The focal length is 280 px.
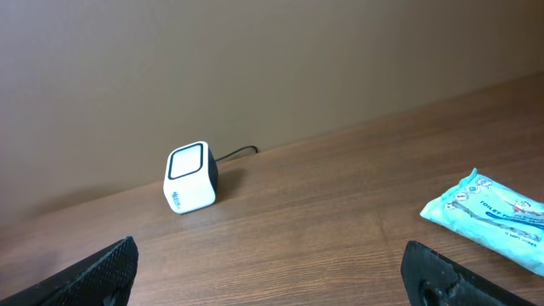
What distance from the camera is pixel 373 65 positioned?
1.797 ft

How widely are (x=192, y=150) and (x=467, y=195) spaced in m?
0.45

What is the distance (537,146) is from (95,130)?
0.82 meters

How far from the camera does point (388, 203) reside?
36.5 centimetres

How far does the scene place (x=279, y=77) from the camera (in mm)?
568

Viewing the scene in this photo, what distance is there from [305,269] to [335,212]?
100 mm

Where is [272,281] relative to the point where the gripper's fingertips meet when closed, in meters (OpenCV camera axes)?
(0.004, 0.114, 0.221)

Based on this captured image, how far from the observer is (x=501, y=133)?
0.42 meters

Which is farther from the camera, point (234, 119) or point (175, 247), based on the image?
point (234, 119)

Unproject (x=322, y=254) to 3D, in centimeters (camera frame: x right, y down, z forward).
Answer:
(6.3, 12.2, 32.7)

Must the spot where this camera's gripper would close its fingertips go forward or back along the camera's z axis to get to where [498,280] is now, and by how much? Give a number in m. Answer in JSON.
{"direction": "forward", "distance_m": 0.144}

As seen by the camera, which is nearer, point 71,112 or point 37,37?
point 37,37

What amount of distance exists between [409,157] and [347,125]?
19.0cm

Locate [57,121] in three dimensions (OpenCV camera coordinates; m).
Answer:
(-0.493, -0.072, 0.634)

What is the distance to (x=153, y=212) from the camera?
1.826 ft

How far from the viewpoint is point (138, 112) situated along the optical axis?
616 millimetres

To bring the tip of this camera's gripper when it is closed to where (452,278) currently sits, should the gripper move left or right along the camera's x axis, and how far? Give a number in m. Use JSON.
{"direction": "right", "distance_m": 0.047}

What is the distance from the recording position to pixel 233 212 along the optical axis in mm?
466

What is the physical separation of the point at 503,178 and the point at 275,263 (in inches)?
11.87

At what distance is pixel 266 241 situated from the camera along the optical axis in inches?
14.85

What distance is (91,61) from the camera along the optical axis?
1.862ft

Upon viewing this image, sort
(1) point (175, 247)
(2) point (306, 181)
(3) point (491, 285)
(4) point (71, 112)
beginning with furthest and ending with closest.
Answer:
(4) point (71, 112), (2) point (306, 181), (1) point (175, 247), (3) point (491, 285)

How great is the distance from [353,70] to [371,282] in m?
0.41

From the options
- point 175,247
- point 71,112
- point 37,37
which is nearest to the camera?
point 175,247

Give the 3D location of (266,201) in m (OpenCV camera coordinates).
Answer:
(-0.005, 0.084, 0.463)

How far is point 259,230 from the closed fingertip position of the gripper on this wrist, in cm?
31.9

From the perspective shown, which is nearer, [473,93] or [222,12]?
[222,12]
